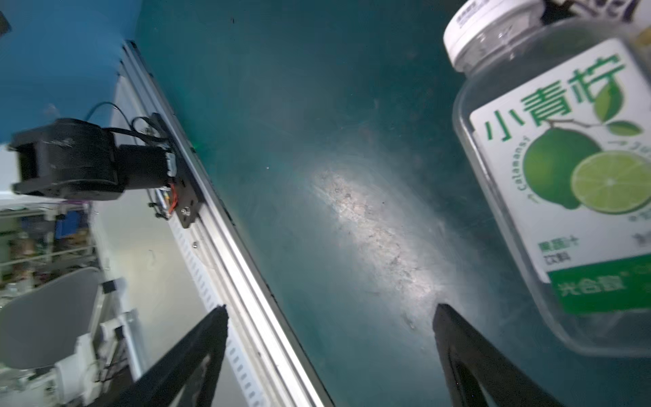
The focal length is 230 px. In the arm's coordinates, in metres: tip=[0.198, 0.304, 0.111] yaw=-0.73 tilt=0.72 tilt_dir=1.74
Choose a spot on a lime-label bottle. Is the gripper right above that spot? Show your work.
Lime-label bottle: pixel (580, 176)
Going straight down, the gripper lands at: (397, 252)
Gap right in the image ≈ 0.088 m
Gap up in the image ≈ 0.055 m
Image right, in the arm's axes = (cos(yaw), sin(yaw)) = (cos(-0.73), sin(-0.73)) = (0.745, -0.667)
Image up, in the arm's axes = (-sin(yaw), cos(yaw)) = (0.667, 0.745)
Move = gap right · image right + gap up · image up = 0.088 · (0.745, -0.667) + 0.055 · (0.667, 0.745) = (0.102, -0.018) m
Target = tip + move = (0.198, 0.304) + (0.102, -0.018) = (0.300, 0.286) m
Distance to move = √(0.102² + (-0.018)²) = 0.104 m
Lined up (within 0.02 m)? 0.104 ≥ 0.02, so no
